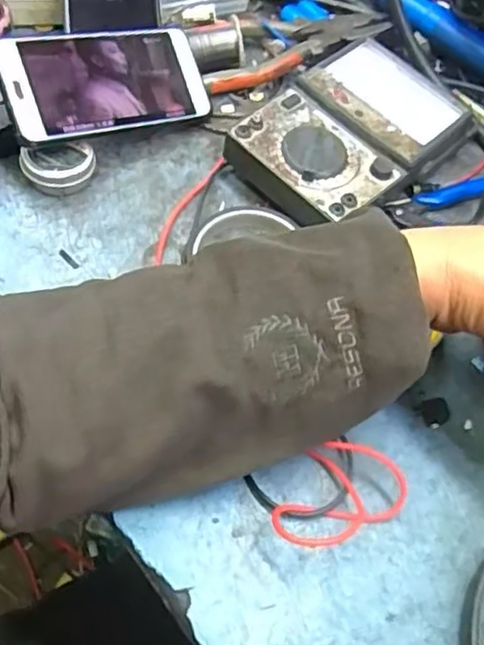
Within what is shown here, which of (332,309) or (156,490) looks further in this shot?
(156,490)

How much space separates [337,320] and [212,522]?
0.446ft

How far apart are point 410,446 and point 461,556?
0.065 m

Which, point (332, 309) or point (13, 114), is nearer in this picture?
point (332, 309)

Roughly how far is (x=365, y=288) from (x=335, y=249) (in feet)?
0.081

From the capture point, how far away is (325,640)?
13.38 inches

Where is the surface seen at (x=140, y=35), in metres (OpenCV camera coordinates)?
(-0.077, -0.220, 0.484)

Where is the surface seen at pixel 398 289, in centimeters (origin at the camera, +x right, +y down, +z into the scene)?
(7.5, -1.6, 30.8)

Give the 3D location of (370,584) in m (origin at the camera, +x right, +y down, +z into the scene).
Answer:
(0.068, 0.139, 0.356)

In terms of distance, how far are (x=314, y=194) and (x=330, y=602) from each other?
0.821 feet

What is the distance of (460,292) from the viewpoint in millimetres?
315

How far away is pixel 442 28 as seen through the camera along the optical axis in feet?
1.783

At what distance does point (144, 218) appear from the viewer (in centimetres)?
45.9

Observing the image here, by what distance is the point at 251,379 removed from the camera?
1.020 ft

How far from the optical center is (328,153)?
450 mm

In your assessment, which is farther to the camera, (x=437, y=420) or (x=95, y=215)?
(x=95, y=215)

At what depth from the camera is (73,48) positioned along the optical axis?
0.453 m

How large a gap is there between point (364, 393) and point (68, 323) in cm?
14.9

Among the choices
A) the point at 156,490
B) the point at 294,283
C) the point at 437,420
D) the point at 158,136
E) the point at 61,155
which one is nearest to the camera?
the point at 294,283

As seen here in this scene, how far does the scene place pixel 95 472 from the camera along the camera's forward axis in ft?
1.017

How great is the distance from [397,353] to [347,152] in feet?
0.669

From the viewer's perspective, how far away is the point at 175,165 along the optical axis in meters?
0.488

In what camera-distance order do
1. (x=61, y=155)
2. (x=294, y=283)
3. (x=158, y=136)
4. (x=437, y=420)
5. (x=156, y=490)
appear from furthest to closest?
(x=158, y=136), (x=61, y=155), (x=437, y=420), (x=156, y=490), (x=294, y=283)
